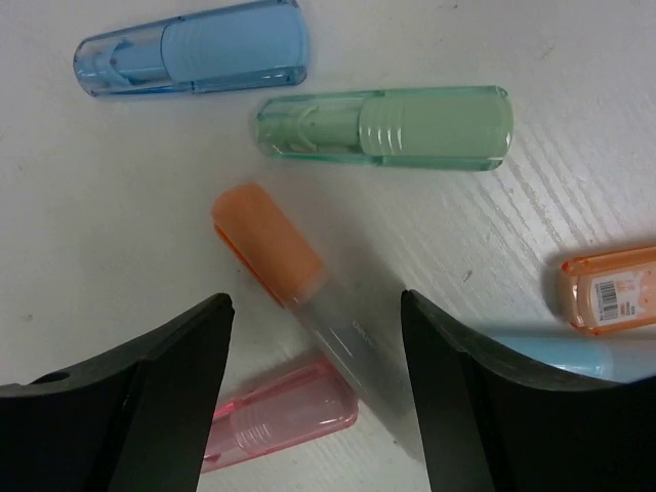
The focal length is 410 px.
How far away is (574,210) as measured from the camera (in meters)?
0.139

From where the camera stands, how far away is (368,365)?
6.13 inches

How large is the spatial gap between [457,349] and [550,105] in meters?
0.096

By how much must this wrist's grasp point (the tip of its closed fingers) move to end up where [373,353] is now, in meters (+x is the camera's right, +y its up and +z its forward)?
(0.022, -0.021, 0.006)

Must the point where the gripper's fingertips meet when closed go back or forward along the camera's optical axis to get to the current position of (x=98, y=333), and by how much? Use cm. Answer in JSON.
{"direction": "forward", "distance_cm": 2.1}

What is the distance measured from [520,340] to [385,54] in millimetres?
111

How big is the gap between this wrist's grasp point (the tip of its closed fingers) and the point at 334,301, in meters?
0.008

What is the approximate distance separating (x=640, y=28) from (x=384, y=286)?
118mm

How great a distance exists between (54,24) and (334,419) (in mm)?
185

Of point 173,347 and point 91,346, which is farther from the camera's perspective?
point 91,346

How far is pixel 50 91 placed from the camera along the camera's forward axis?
0.156 metres

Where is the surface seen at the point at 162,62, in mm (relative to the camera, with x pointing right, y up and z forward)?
(-57, 64, 138)

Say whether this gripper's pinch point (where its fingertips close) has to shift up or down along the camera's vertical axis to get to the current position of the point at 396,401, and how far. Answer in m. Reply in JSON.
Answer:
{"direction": "down", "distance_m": 0.040}

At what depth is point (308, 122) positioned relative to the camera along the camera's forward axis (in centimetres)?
13.7

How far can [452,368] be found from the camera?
8.6 centimetres

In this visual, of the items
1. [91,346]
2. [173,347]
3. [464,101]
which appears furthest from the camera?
[91,346]

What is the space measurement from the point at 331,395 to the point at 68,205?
0.130m

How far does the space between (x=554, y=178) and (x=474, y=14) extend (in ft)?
0.202

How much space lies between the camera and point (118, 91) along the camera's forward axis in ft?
0.478

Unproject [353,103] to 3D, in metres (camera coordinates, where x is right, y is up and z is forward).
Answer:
(0.008, 0.048, 0.134)

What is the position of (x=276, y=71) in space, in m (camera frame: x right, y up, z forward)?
(-0.018, 0.059, 0.135)

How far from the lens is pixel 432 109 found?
129mm

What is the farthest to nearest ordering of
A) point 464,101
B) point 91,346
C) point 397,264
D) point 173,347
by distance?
point 91,346
point 397,264
point 464,101
point 173,347

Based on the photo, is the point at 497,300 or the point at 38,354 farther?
the point at 38,354

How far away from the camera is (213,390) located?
12.4cm

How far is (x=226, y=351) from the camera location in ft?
0.456

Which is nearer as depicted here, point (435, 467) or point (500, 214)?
point (435, 467)
